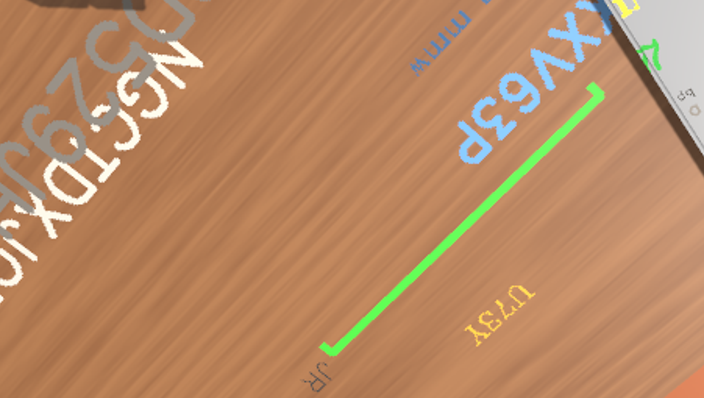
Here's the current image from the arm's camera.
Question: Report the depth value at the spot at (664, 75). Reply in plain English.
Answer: That's 18.6 centimeters.

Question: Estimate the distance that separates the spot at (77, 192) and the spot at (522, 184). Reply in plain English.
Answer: My estimate is 9.1 centimeters.

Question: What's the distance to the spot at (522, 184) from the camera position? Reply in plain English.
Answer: That's 21.0 centimeters.

